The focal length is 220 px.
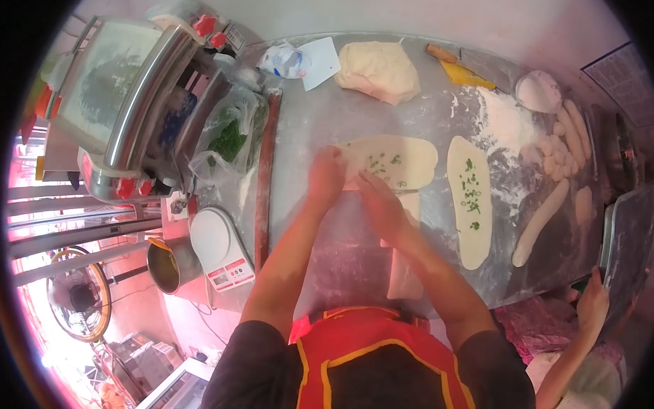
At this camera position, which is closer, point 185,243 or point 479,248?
point 479,248

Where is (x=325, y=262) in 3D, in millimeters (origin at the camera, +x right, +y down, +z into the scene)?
(-5, 133, 494)

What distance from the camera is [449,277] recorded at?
12.33 inches

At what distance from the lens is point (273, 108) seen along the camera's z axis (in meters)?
0.476

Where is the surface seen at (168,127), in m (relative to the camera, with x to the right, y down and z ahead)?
(-0.374, -0.180, 0.388)

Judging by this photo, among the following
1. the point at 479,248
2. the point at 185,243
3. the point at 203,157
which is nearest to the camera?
the point at 203,157

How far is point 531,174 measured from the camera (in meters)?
0.416

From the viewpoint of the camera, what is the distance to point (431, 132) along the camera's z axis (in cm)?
45.6

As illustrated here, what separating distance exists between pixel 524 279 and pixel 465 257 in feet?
0.886

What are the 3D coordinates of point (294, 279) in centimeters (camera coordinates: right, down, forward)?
(-5.2, 11.7, 32.9)

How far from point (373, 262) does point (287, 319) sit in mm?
249

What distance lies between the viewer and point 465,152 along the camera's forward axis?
1.445 ft

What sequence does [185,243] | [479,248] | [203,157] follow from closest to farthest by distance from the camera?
[203,157], [479,248], [185,243]

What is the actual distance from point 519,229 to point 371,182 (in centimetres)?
46.7

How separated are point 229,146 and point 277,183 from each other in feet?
0.528

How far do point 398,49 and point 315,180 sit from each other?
0.383 meters

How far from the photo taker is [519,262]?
40.3 centimetres

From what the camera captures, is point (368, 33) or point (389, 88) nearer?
point (389, 88)

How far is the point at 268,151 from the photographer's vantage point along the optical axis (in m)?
0.483

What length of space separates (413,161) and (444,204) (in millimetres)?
126

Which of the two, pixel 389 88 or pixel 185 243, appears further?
pixel 185 243

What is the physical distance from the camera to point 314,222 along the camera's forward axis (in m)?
0.359

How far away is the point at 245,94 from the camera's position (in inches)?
14.49
